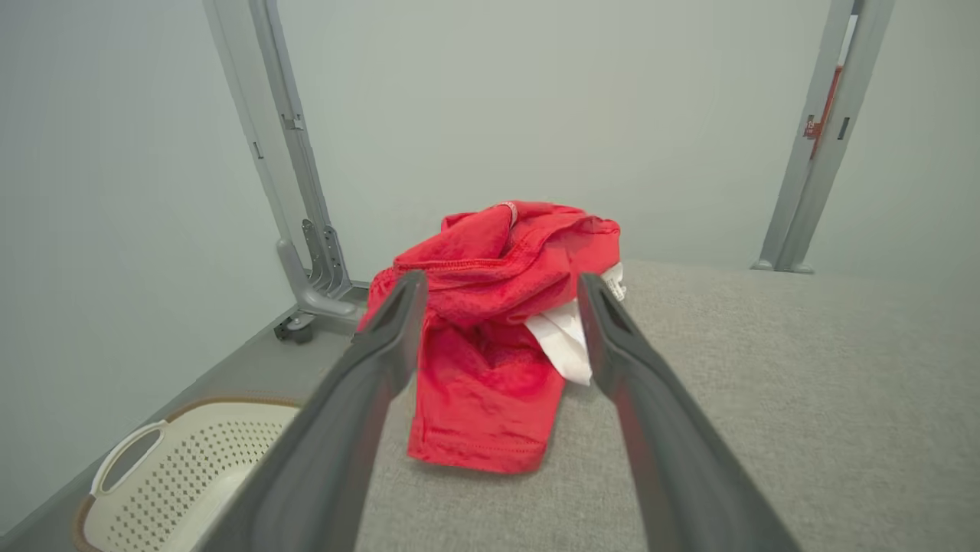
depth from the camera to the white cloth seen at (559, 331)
289 mm
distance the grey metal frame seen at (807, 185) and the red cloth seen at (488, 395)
693 mm
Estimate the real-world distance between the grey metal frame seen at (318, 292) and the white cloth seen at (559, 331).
838 mm
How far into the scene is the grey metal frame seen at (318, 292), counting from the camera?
963 mm
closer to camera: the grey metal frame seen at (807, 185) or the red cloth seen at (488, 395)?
the red cloth
